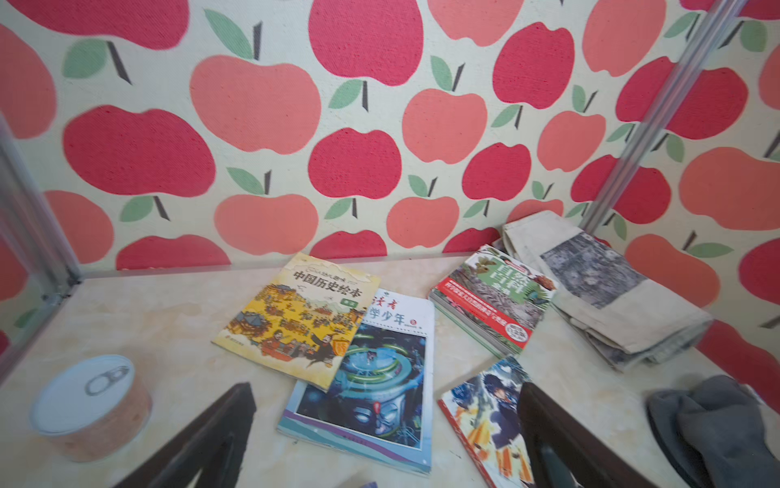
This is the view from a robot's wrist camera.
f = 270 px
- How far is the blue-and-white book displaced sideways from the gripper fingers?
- Left 2 cm.
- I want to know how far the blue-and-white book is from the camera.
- 39 cm.
